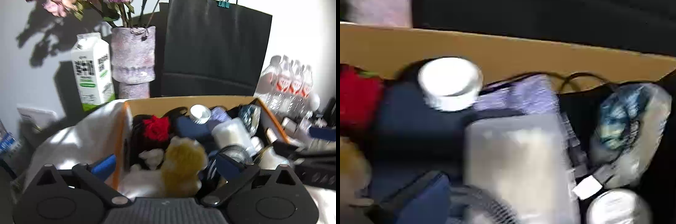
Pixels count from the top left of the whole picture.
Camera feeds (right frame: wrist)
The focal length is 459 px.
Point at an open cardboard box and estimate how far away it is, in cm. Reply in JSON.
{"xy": [510, 45], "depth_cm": 33.8}
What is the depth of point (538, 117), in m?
0.280
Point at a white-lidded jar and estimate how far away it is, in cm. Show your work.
Location: (450, 83)
Opposite edges: (418, 84), (482, 84)
Apparent size = 482 - 418 = 64 px
Real size: about 4.4 cm
Depth = focal length * real size / apparent size = 459 * 4.4 / 64 = 31.6 cm
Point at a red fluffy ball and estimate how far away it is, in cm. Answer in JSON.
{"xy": [350, 96], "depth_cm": 31.4}
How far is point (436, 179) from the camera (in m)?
0.121
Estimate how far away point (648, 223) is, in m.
0.276
